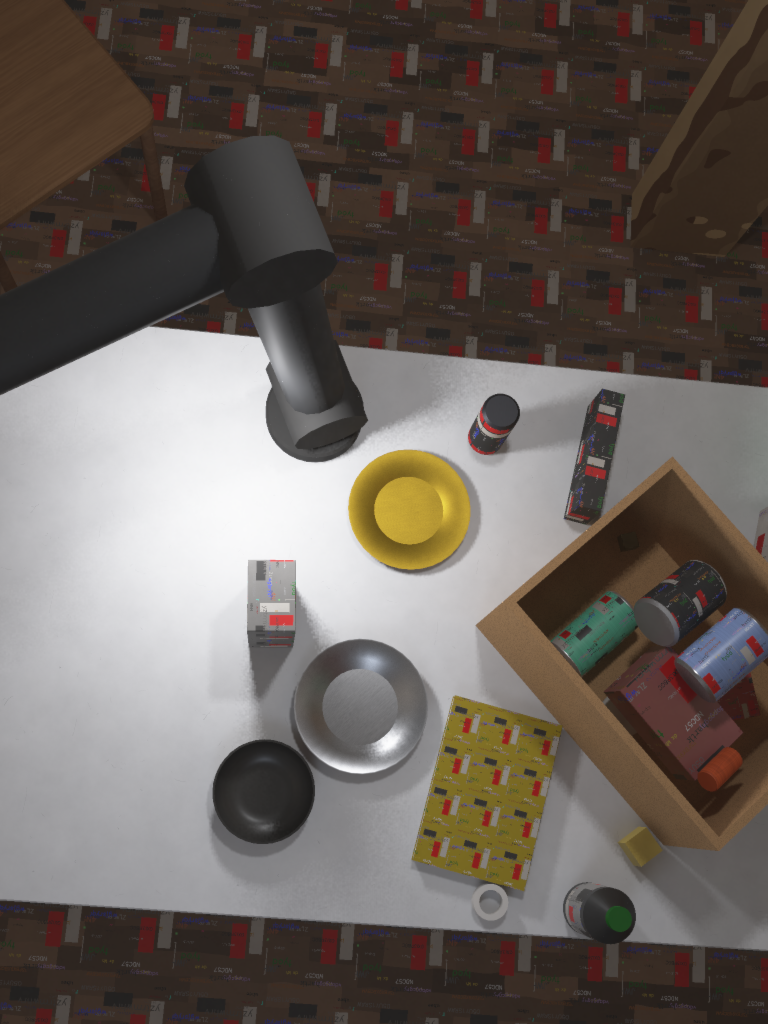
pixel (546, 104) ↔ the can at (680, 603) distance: 1.79 meters
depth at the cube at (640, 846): 1.70 meters
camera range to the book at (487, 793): 1.72 meters
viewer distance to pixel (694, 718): 1.64 meters
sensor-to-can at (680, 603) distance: 1.62 meters
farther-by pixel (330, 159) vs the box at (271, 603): 1.35 meters
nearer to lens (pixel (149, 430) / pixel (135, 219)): pixel (149, 430)
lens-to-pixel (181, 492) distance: 1.79 meters
